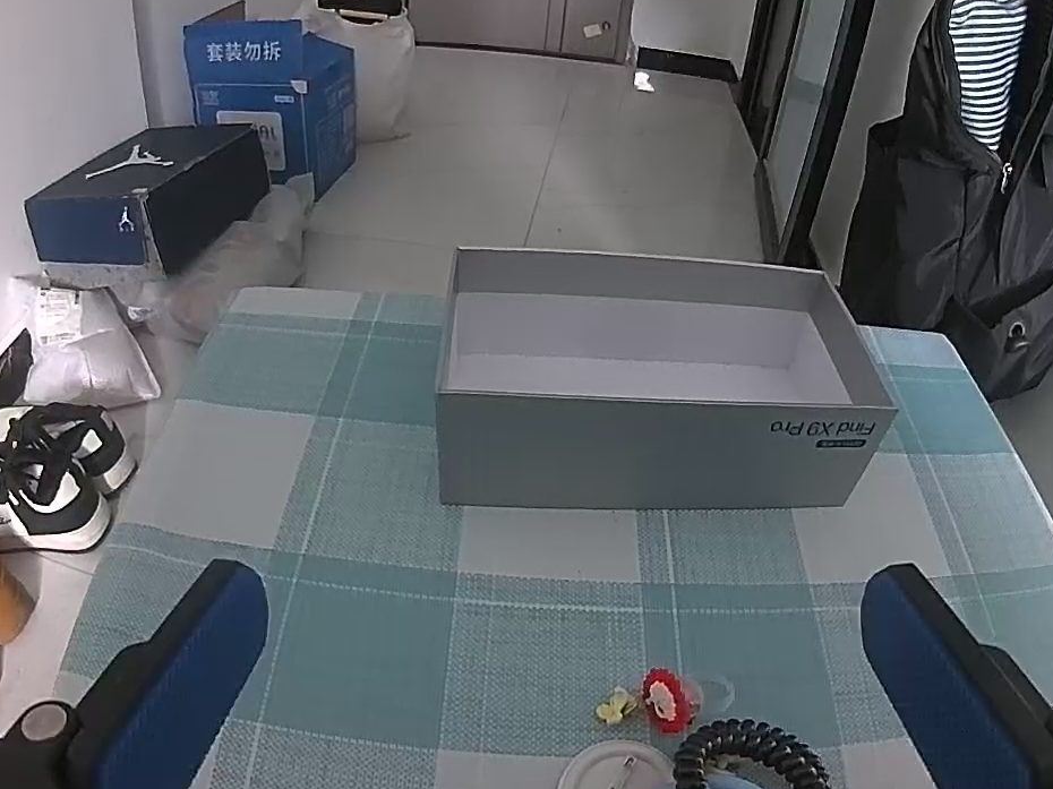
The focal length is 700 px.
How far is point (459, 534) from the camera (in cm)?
26.8
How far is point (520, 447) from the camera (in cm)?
25.6
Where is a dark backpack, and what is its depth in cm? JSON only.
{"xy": [967, 236], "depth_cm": 47.0}
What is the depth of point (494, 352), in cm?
34.2
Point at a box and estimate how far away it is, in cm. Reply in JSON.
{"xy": [797, 414], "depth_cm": 25.3}
